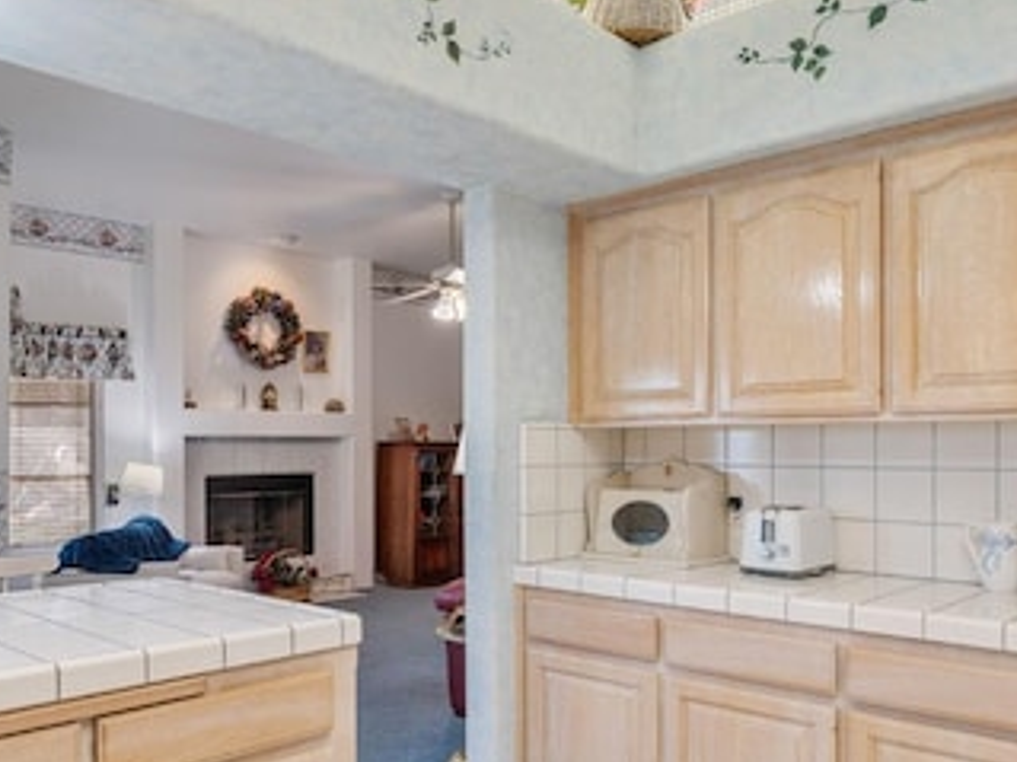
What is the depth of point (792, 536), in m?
2.41
